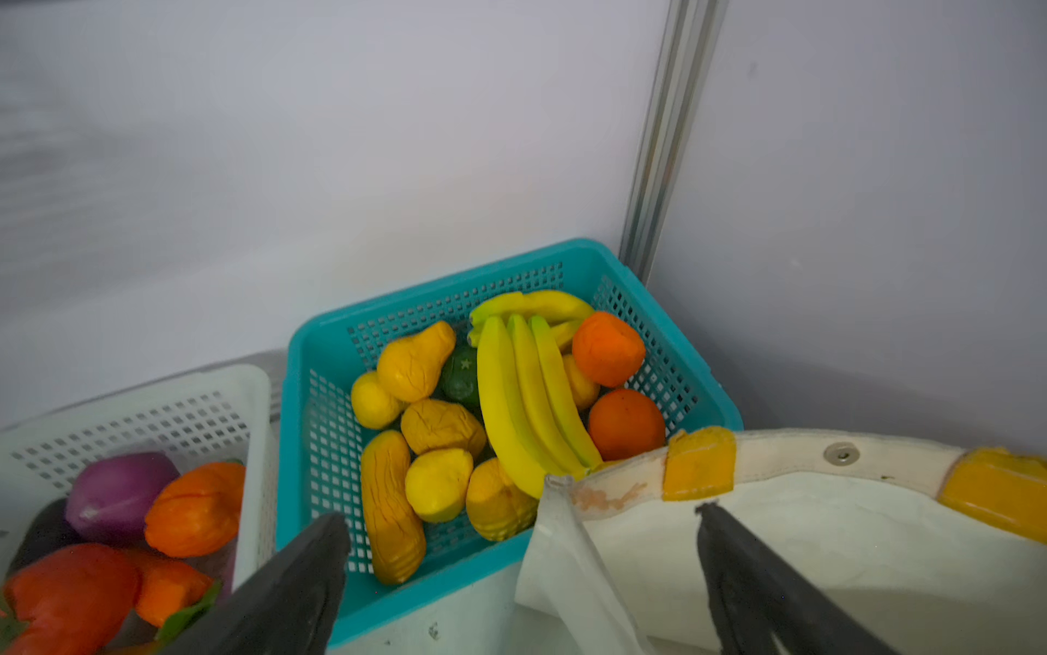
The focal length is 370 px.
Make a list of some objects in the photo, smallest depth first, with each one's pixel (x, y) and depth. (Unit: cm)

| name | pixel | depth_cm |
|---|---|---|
| orange pumpkin | [198, 513] | 29.7 |
| purple onion | [109, 502] | 29.8 |
| yellow squash | [497, 509] | 30.0 |
| yellow squash | [397, 539] | 30.3 |
| yellow banana | [510, 434] | 30.7 |
| yellow lemon | [437, 481] | 31.6 |
| teal plastic basket | [322, 443] | 32.3 |
| orange fruit | [624, 423] | 33.2 |
| yellow banana | [535, 400] | 33.3 |
| white plastic basket | [196, 420] | 34.7 |
| yellow banana | [564, 410] | 34.8 |
| orange fruit | [606, 349] | 34.8 |
| yellow squash | [427, 424] | 34.9 |
| yellow squash | [409, 368] | 36.2 |
| yellow lemon | [373, 407] | 37.4 |
| yellow lemon | [585, 392] | 37.5 |
| green avocado | [458, 382] | 38.2 |
| yellow banana | [563, 333] | 39.9 |
| yellow banana | [556, 307] | 41.6 |

